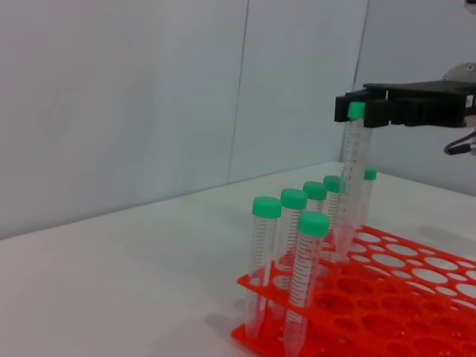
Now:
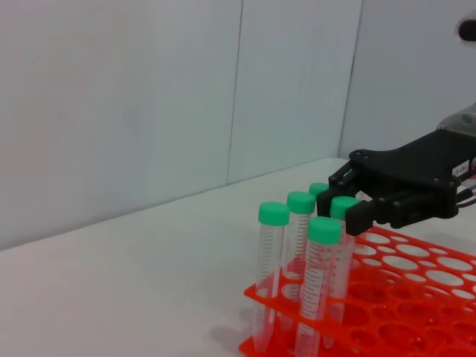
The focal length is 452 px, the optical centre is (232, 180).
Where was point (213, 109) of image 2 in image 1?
[216, 110]
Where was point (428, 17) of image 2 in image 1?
[430, 27]
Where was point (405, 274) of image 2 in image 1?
[393, 271]
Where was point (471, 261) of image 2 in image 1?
[457, 262]
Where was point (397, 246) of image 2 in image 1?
[387, 245]
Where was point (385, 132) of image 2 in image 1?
[385, 138]
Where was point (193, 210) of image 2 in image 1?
[193, 206]
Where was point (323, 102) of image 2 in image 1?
[325, 107]
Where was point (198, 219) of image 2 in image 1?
[198, 215]
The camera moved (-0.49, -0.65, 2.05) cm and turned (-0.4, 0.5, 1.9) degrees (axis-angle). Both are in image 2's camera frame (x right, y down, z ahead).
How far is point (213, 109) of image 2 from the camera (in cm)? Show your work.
Match in image 1: (216, 110)
Lens distortion: small
With the camera's turn undone = (216, 110) rotated by (0.4, -0.5, -1.9) degrees = (210, 107)
Shift in x = 210 - 213 = -3 px, too small to triangulate
Depth by eye ≈ 66.4 cm
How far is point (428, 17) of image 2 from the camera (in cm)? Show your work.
Match in image 1: (430, 27)
Lens distortion: small
With the camera's turn undone = (430, 27) rotated by (0.4, -0.5, -1.9) degrees = (421, 18)
Shift in x = 421 - 428 = -7 px, too small to triangulate
Depth by eye ≈ 85.5 cm
